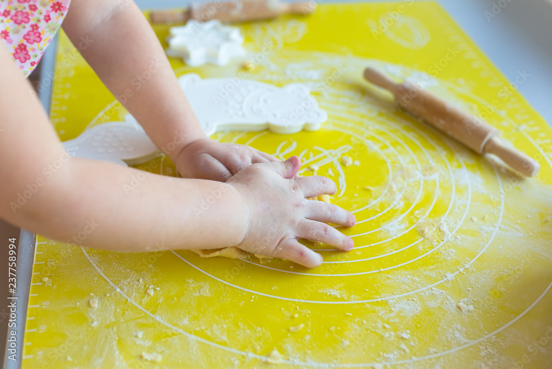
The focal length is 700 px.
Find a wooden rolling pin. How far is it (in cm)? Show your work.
Position in the image: (454, 122)
Edge pixels: (364, 71), (538, 170)
Size in the image = sqrt((538 - 364)**2 + (170 - 71)**2) = 200 px
Real size ~ 20.5 cm
Distance from the camera = focal length * real size / size in the image = 700 * 20.5 / 200 = 71.8 cm
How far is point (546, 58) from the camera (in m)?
0.900
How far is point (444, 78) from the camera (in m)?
0.817
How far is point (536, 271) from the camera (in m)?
0.584
